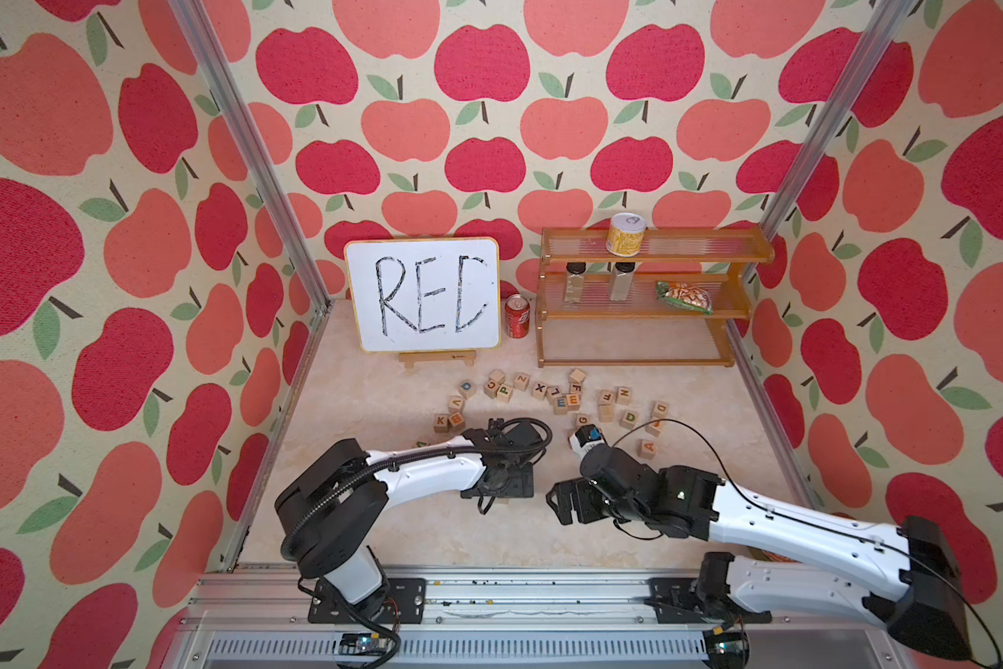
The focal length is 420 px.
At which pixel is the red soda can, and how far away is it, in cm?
(517, 309), 106.6 cm
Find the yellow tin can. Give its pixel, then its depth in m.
(624, 240), 0.883 m
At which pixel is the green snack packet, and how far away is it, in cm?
(694, 298), 95.2 cm
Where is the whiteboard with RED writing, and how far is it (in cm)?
(414, 295), 99.2 cm
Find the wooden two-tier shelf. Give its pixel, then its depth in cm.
(674, 303), 96.5 cm
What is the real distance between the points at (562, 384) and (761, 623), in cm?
58.0
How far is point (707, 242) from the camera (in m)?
1.132
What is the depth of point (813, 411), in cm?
91.9
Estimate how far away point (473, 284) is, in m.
0.986
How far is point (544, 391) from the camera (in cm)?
100.6
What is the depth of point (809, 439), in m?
0.937
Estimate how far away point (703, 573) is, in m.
0.680
